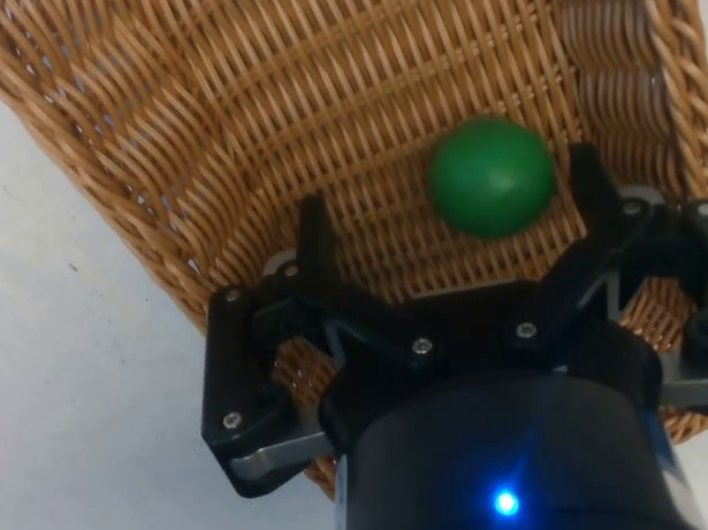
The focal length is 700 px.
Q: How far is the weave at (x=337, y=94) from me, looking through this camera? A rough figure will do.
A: approx. 26 cm
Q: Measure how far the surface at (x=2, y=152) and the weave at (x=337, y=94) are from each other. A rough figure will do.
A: approx. 14 cm
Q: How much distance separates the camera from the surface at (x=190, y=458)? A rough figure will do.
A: approx. 41 cm
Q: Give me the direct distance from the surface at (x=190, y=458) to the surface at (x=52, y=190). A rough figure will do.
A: approx. 18 cm
